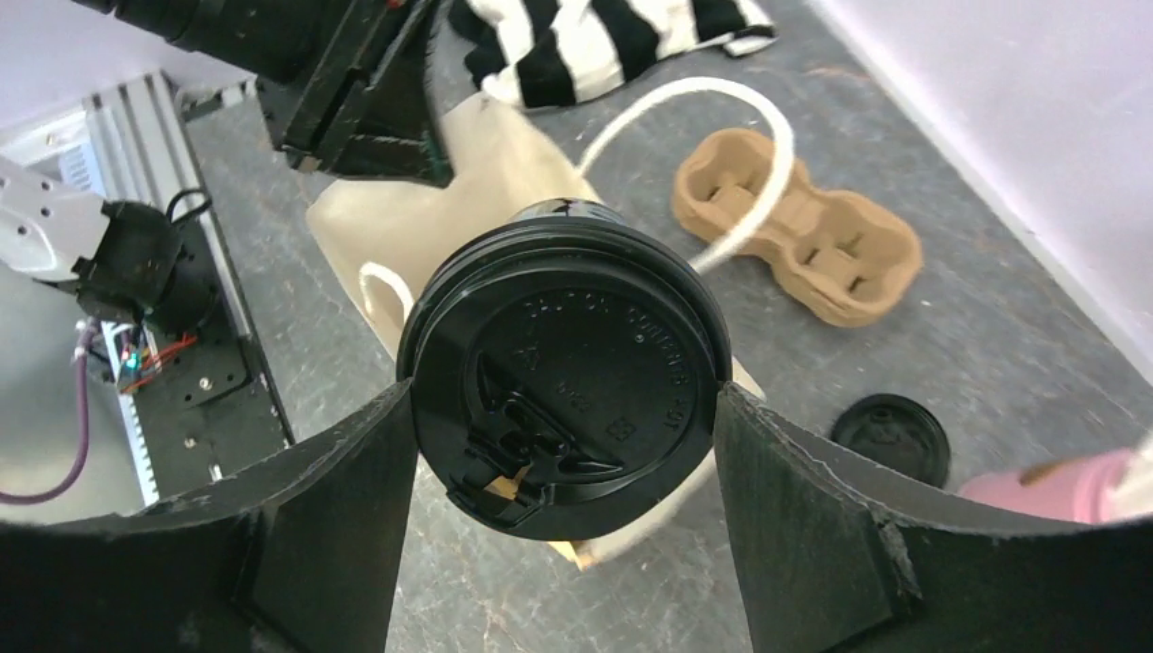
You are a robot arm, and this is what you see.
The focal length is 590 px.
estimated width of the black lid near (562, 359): 84 mm
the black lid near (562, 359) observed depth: 146 mm
